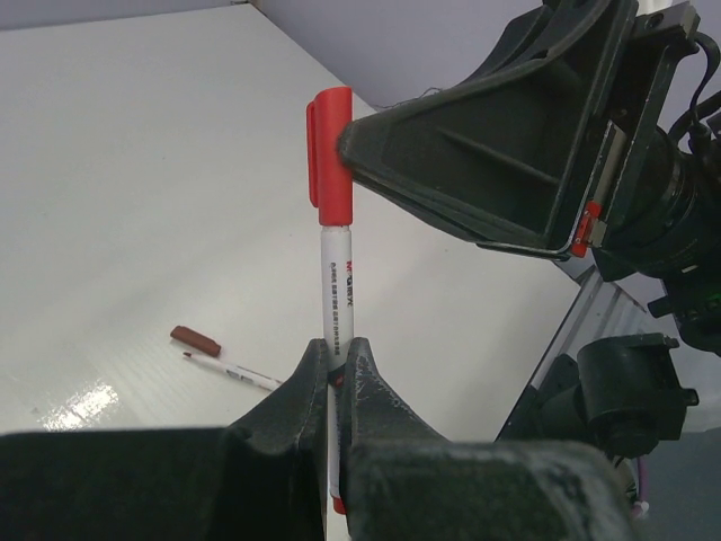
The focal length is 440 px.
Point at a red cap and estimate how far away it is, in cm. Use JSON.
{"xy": [329, 113], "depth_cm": 13.2}
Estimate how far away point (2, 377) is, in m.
0.310
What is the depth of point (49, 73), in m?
0.490
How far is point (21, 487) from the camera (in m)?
0.031
